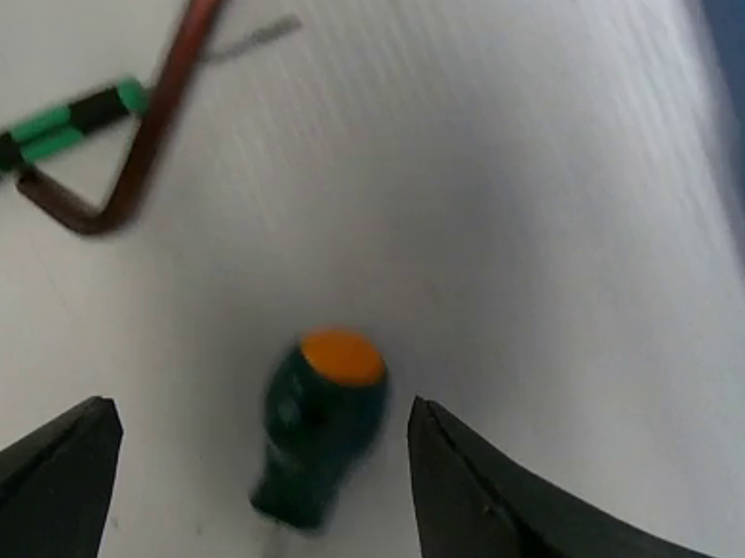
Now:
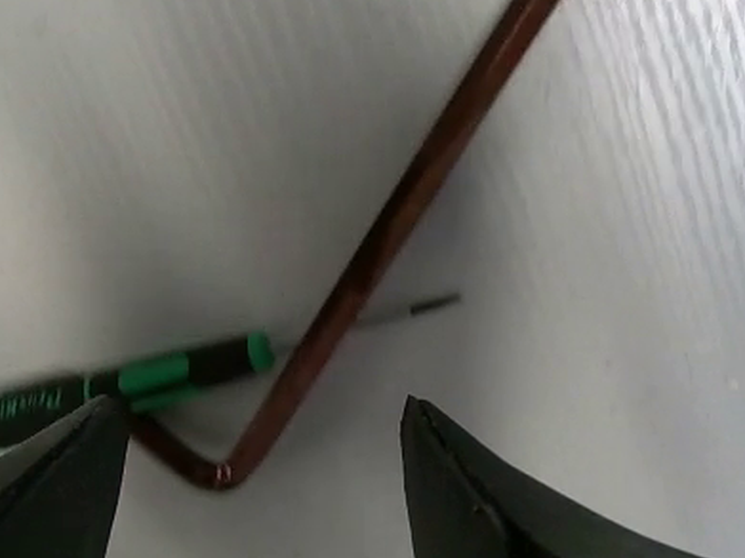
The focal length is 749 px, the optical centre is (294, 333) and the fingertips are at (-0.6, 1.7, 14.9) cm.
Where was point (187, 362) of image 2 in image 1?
[69, 112]
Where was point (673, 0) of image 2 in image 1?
out of view
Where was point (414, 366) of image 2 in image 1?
[265, 94]
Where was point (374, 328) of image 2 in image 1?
[227, 61]
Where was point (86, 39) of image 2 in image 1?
out of view
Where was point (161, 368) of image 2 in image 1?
[46, 121]
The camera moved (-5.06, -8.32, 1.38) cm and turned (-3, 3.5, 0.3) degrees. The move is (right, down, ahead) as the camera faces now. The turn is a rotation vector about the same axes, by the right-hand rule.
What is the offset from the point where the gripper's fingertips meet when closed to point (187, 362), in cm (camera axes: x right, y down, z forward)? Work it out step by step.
Match in image 1: (69, 112)
Lens distortion: small
Without the rotation = (69, 112) rotated by (3, -3.5, -0.3) degrees = (12, 65)
Shift in y = 65 - 362 = -297 px
Pixels from centre = 65 - 333 = -268 px
Depth = (focal length × move down - pixels from centre × move ahead) / shift = (749 × (-8.32) - (-268) × 1.38) / (-297) = (-6231.68 - (-369.84)) / (-297) = -5861.84 / (-297) = 19.7 cm
Right of the camera = (x - centre x) × depth / focal length = (187 - 294) × 19.7 / 749 = -2.8 cm
Down from the camera = (y - centre y) × depth / focal length = (362 - 333) × 19.7 / 749 = 0.8 cm
From the fingertips = (right, down, depth) - fingertips = (-2.8, 0.8, 19.7) - (-0.6, 1.7, 14.9) = (-2.2, -0.9, 4.8) cm
Between the fingers? no
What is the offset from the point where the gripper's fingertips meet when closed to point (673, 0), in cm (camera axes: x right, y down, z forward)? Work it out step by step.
Match in image 1: out of view, so can't triangulate
Depth ≈ 13.9 cm
Right of the camera = (x - centre x) × depth / focal length = (673 - 294) × 13.9 / 749 = 7.0 cm
Down from the camera = (y - centre y) × depth / focal length = (0 - 333) × 13.9 / 749 = -6.2 cm
From the fingertips = (right, down, depth) - fingertips = (7.0, -6.2, 13.9) - (-0.6, 1.7, 14.9) = (7.6, -7.9, -1.0) cm
Between the fingers? no
